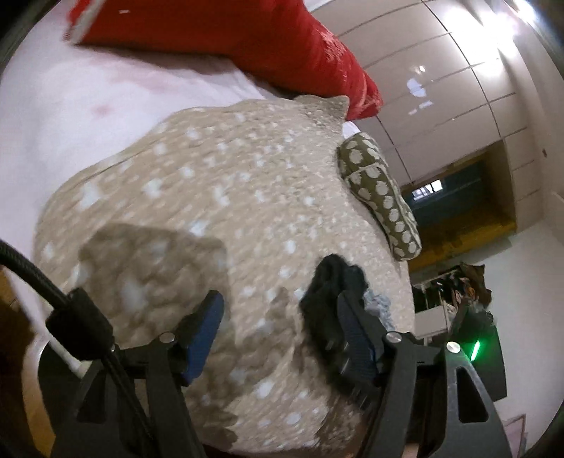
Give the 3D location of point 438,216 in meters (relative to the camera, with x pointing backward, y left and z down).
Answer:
(-2.824, -2.572, -0.331)

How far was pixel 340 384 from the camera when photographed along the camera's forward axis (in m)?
0.203

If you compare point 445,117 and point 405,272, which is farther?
point 445,117

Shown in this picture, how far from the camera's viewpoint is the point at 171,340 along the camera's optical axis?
0.072m

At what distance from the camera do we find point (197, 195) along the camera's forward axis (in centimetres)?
13.9

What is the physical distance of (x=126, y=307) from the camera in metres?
0.084

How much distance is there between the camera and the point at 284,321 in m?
0.170

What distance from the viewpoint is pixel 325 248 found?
0.280 m

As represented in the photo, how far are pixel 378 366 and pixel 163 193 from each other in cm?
14.1

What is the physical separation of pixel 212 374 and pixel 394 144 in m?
2.364

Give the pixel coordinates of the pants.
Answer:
[335, 292]

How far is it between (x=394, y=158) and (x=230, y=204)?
2.307 m

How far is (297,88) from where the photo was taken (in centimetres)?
38.9

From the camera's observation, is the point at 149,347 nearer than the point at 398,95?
Yes

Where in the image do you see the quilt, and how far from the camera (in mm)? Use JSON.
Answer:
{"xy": [229, 197], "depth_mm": 166}

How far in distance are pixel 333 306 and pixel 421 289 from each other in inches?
101.07

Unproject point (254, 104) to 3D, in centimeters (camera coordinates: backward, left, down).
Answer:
(-25.3, 3.4, -17.8)

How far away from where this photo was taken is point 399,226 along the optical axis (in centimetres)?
54.9

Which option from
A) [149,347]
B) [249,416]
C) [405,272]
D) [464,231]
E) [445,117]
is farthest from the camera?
[464,231]
